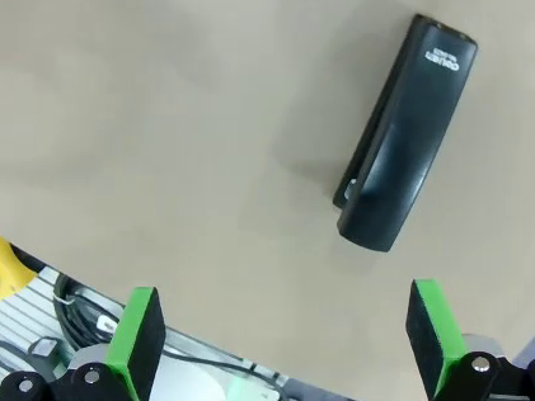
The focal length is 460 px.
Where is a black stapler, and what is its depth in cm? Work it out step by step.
Pixel: (412, 113)
Edges: (354, 241), (450, 28)
Size in pixels = sqrt((450 - 354)^2 + (241 - 28)^2) = 234 px
Real size: about 11.4 cm
Distance from the camera = focal length * real size / size in pixels = 460 * 11.4 / 234 = 22.4 cm
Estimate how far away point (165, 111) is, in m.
0.272
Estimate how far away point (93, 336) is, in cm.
52.2
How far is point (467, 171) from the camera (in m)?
0.256
